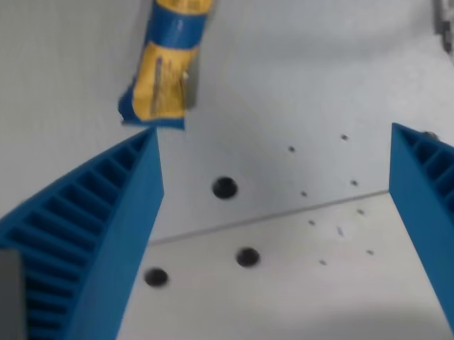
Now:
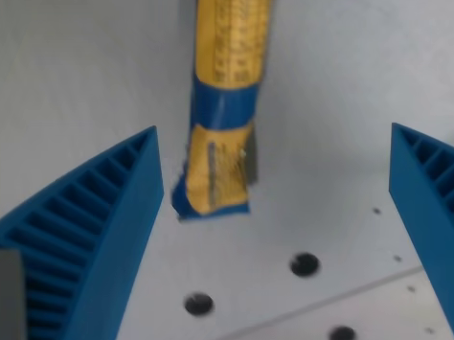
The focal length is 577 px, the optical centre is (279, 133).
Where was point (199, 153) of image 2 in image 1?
[148, 66]
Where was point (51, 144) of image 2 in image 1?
[19, 42]
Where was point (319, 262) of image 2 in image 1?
[237, 188]
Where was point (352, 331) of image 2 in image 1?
[257, 254]
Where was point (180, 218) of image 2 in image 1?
[123, 122]
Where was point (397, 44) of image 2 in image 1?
[327, 6]
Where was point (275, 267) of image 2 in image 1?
[200, 187]
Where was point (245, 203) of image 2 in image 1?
[181, 119]
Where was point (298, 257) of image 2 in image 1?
[220, 181]
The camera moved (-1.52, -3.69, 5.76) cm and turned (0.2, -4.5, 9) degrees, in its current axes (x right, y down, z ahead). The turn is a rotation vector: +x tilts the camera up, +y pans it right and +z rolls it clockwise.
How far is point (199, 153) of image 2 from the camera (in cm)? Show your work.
Match in image 1: (148, 66)
Lens distortion: small
Without the rotation = (148, 66) rotated by (-0.2, 4.5, -9) degrees = (186, 86)
Parallax in y = 86 - 153 = -67 px
Pixels from centre = 86 - 133 = -47 px
Depth = (focal length * move down - pixels from centre * move ahead) / parallax = (577 * (-3.69) - (-47) * 5.76) / (-67) = (-2129.13 - (-270.72)) / (-67) = -1858.41 / (-67) = 27.7 cm
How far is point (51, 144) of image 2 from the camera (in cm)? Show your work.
Match in image 1: (19, 42)
Lens distortion: small
Without the rotation = (19, 42) rotated by (-0.2, 4.5, -9) degrees = (61, 84)
Parallax in y = 84 - 144 = -60 px
Pixels from centre = 84 - 133 = -49 px
Depth = (focal length * move down - pixels from centre * move ahead) / parallax = (577 * (-3.69) - (-49) * 5.76) / (-60) = (-2129.13 - (-282.24)) / (-60) = -1846.89 / (-60) = 30.8 cm
